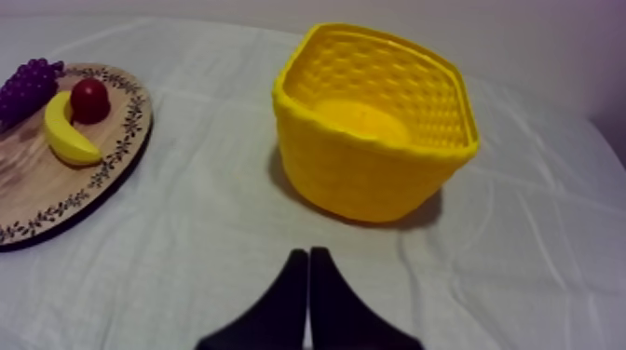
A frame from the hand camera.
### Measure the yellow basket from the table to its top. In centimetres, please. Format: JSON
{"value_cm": 10.6}

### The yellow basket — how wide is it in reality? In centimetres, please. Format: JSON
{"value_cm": 16.5}

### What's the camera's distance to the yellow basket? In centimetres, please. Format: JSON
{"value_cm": 44.8}

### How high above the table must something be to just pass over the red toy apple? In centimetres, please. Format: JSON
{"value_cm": 4.3}

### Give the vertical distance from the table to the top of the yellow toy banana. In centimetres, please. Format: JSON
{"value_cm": 3.6}

